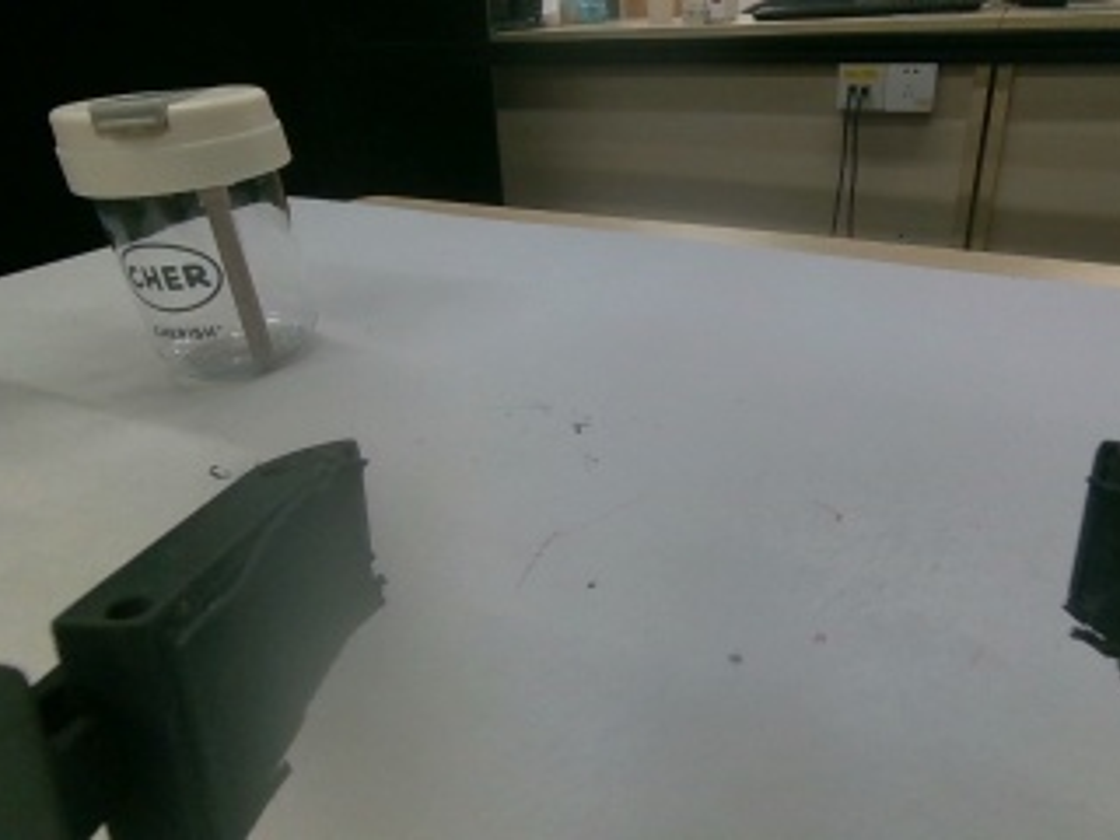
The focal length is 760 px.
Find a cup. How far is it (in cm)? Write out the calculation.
Location: (187, 225)
Edge pixels: (163, 91), (205, 372)
Apparent size = sqrt((205 - 163)^2 + (372 - 91)^2) = 284 px
Physical size ≈ 11.2 cm
Distance from the camera = focal length * physical size / apparent size = 760 * 11.2 / 284 = 30.0 cm
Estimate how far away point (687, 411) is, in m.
0.29
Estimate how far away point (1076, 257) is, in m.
1.40
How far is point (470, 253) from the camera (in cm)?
47.6
